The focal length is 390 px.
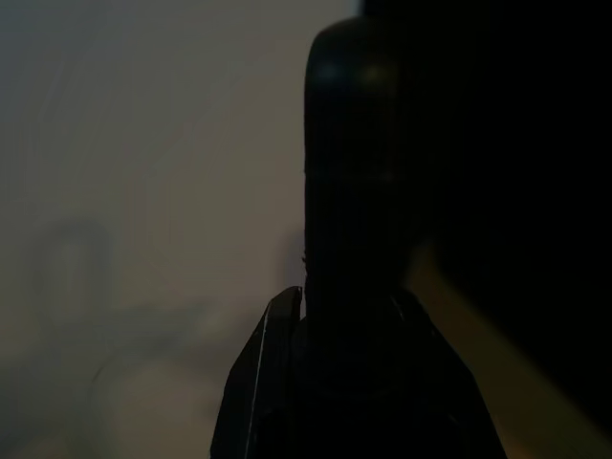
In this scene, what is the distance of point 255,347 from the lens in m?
0.08

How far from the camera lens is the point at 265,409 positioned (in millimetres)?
64

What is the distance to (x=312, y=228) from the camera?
6.6 cm

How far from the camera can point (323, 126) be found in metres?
0.06

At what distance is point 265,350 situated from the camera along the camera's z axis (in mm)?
77

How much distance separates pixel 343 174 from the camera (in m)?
0.06

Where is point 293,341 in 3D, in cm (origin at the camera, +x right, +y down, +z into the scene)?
(-0.3, 2.3, 7.8)

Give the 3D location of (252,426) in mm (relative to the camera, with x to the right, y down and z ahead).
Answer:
(-9, 32, 62)

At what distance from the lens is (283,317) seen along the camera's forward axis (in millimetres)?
84

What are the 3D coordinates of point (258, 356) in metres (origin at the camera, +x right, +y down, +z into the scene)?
(-0.009, 0.026, 0.076)

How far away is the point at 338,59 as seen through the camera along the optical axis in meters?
0.06

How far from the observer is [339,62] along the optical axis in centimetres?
6.0
